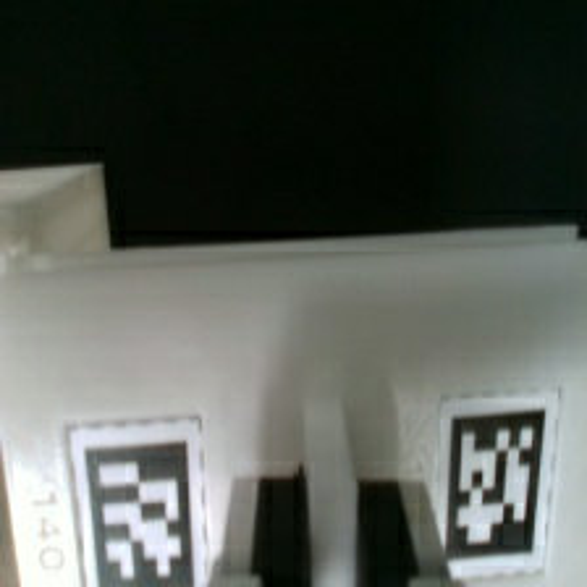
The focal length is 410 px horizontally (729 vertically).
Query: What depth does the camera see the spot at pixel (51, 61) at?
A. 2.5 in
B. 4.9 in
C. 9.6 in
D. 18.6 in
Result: B
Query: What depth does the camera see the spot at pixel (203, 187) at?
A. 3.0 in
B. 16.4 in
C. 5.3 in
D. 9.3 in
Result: C
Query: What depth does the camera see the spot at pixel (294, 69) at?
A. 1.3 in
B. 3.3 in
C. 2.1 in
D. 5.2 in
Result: D
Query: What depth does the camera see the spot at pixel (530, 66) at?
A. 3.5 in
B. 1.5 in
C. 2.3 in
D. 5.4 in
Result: D
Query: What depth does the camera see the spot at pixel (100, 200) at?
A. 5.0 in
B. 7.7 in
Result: A
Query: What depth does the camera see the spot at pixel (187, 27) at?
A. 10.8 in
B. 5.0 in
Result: B
